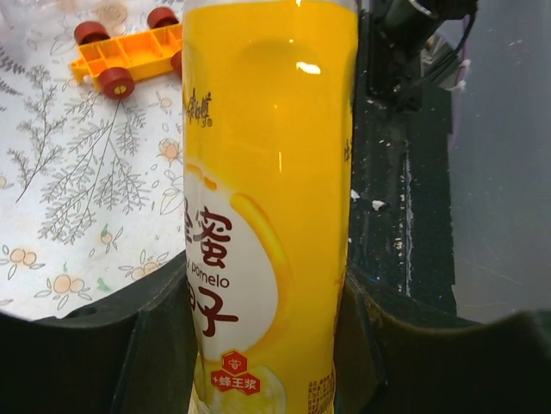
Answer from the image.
How far does the camera sit from the spot at x=298, y=145?
A. 8 cm
B. 12 cm
A
Please report the distance between the lens and the spot at x=313, y=330.
A. 37 cm
B. 9 cm
C. 18 cm
B
What's the depth to the spot at x=397, y=296?
A. 39 cm
B. 9 cm
C. 19 cm
B
the depth at the spot at x=183, y=378?
A. 22 cm
B. 11 cm
C. 15 cm
D. 31 cm
B
Of the two, the spot at x=176, y=47 and the spot at x=374, y=54, which one is farther back?
A. the spot at x=374, y=54
B. the spot at x=176, y=47
A
